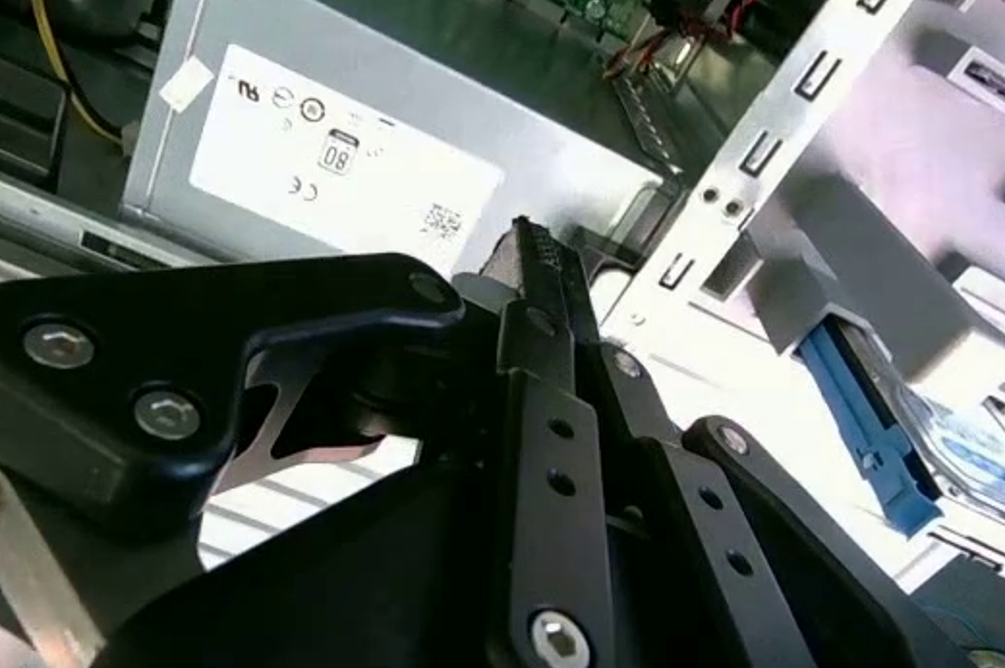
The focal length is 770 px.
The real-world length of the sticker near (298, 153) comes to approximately 7.7 cm.
